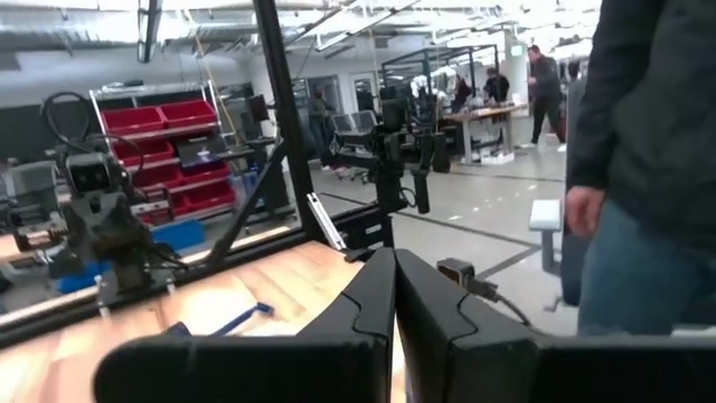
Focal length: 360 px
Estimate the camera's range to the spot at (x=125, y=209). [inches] Roughly 19.9 inches from the viewpoint.
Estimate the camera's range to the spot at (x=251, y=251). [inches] Roughly 30.4 inches from the viewpoint.
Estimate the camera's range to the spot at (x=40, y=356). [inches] Roughly 20.5 inches from the viewpoint.
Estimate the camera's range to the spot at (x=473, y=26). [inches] Roughly 201.1 inches from the viewpoint.
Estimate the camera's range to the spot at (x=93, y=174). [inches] Roughly 19.9 inches from the viewpoint.
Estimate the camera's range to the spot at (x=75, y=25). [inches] Roughly 150.4 inches from the viewpoint.
